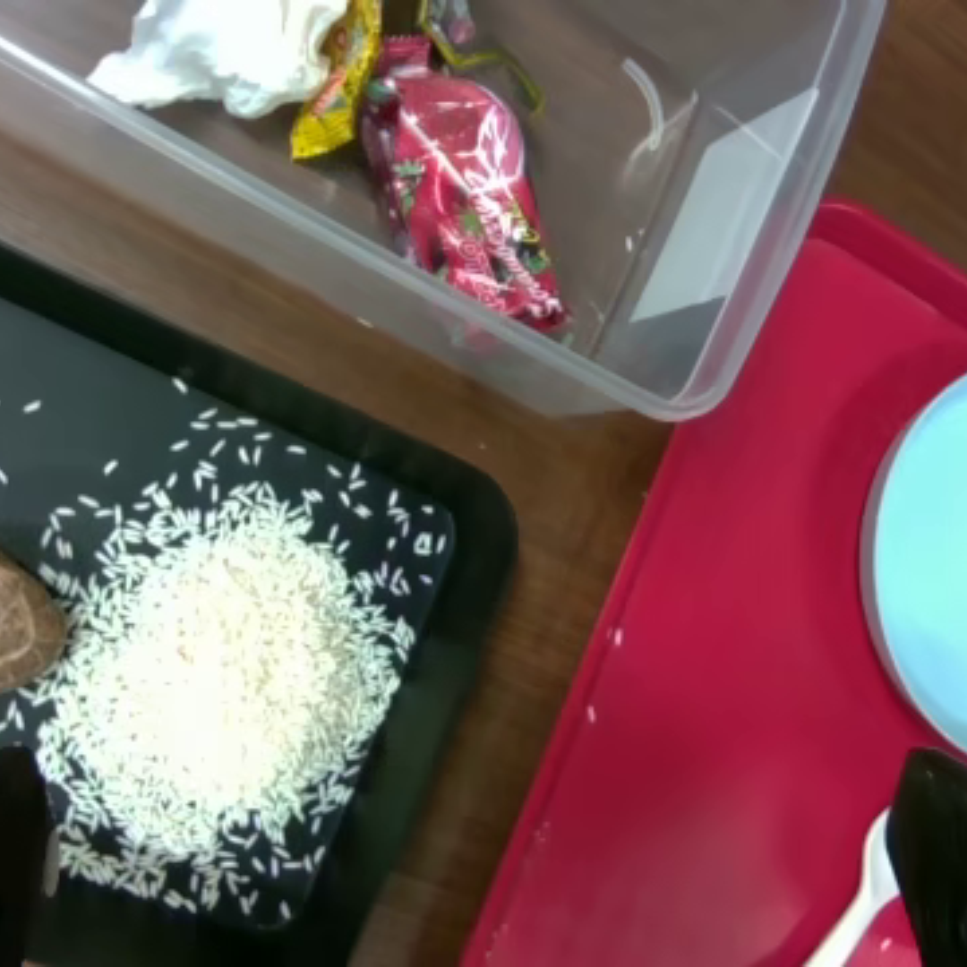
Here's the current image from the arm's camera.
Moving the red snack wrapper at (441, 135) horizontally to reach the white tissue at (226, 52): right or left?

left

In which vertical direction, as seen in the image, should the gripper move to get farther from the red snack wrapper at (441, 135)?

down

To widen the gap from the white tissue at (226, 52), which vertical direction should the gripper move in the picture?

down

